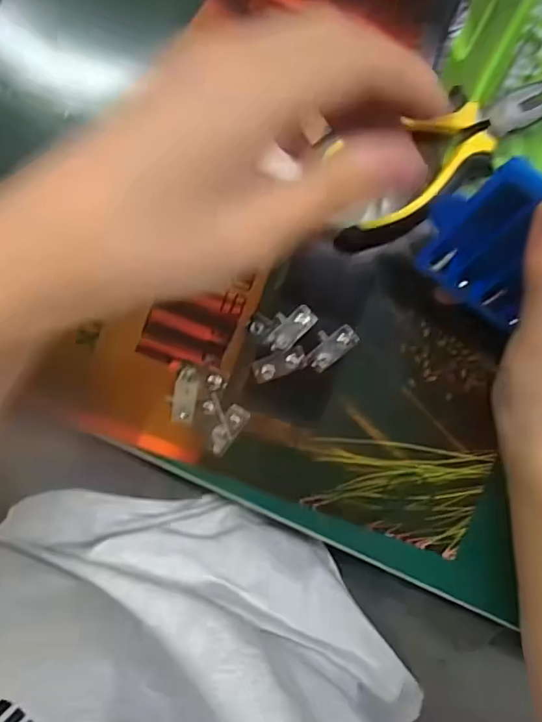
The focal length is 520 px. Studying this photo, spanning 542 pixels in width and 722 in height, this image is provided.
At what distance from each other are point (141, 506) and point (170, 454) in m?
0.124

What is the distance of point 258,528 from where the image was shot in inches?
15.87

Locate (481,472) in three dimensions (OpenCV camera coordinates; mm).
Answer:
(122, 65, 302)

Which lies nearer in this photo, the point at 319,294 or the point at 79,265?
the point at 79,265

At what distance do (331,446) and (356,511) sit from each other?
0.137ft

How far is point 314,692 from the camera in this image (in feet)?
1.010

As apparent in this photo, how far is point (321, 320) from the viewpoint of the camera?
0.296m

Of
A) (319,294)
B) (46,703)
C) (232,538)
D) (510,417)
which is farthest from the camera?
(232,538)

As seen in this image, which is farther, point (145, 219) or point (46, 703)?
point (46, 703)

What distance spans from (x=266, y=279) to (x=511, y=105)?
0.156m

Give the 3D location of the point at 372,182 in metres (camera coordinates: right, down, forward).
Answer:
(0.031, -0.055, 0.161)

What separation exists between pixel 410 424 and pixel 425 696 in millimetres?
294

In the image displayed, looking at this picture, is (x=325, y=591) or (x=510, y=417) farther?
(x=325, y=591)

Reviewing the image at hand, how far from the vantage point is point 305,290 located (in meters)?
0.294

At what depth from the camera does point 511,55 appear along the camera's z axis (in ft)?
0.932

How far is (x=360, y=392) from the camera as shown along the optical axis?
11.77 inches

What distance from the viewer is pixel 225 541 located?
39.5 cm

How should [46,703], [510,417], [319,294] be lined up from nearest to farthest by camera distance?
[46,703]
[510,417]
[319,294]

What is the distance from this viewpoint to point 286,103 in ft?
0.484

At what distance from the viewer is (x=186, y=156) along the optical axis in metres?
0.146

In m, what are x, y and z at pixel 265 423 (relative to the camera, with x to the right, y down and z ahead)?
(-0.003, 0.036, 0.301)

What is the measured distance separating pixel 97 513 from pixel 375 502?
0.705ft

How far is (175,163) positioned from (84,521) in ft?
1.059
